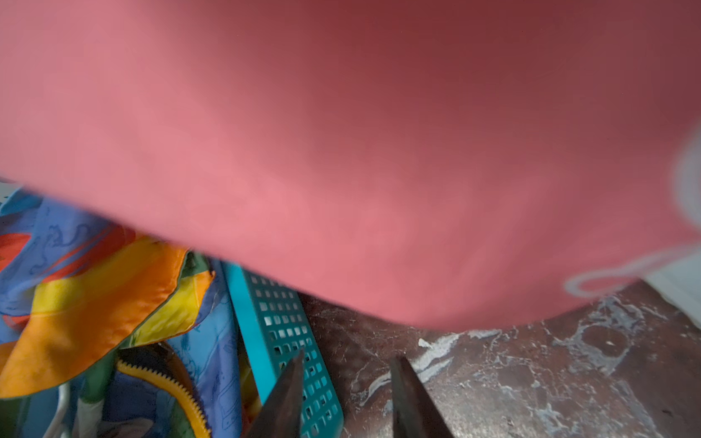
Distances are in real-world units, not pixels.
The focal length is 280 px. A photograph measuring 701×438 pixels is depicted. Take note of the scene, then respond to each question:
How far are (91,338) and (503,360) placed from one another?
0.248 metres

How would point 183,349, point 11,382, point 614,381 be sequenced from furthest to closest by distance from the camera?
point 183,349 > point 614,381 > point 11,382

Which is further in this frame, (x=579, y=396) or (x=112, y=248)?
(x=579, y=396)

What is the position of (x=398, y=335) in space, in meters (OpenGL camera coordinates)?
(0.039, -0.090, -0.238)

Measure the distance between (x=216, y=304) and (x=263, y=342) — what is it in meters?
0.040

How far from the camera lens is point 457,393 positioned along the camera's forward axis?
0.214 m

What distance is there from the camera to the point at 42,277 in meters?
0.129

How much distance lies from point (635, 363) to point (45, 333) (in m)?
0.311

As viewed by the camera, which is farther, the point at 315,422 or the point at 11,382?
the point at 315,422

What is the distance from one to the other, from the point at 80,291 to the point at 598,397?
295mm

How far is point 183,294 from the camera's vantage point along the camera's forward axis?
176 millimetres

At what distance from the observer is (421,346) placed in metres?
0.229

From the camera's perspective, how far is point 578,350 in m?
0.185

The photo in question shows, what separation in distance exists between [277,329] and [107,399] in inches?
5.15

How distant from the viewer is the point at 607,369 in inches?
6.99

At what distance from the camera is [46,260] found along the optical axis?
0.132 m

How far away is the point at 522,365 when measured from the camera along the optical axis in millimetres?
197

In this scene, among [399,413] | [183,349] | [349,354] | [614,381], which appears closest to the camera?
[399,413]

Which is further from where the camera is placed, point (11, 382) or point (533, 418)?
point (533, 418)

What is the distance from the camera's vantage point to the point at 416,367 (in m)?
0.229

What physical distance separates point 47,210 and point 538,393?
1.007ft

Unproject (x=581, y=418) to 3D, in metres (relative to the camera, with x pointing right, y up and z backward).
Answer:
(0.142, -0.115, -0.181)

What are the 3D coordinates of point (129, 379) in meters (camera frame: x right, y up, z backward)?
(-0.157, -0.106, -0.200)
